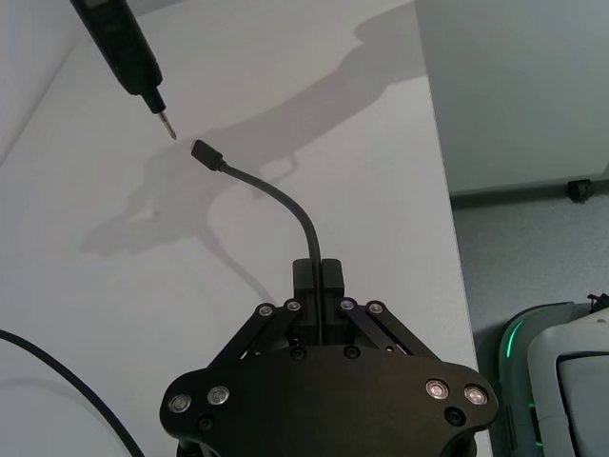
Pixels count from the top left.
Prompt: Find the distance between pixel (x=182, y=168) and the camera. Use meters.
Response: Somewhere near 0.380 meters.

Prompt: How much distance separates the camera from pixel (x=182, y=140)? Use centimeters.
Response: Close to 40.7 centimeters.

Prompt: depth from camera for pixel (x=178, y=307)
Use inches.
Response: Depth: 11.2 inches.

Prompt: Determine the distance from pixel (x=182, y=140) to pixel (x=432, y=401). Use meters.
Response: Roughly 0.380 meters in a straight line.

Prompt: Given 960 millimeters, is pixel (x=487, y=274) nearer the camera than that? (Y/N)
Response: N

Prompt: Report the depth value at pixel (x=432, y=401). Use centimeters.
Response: I'd estimate 9.5 centimeters.

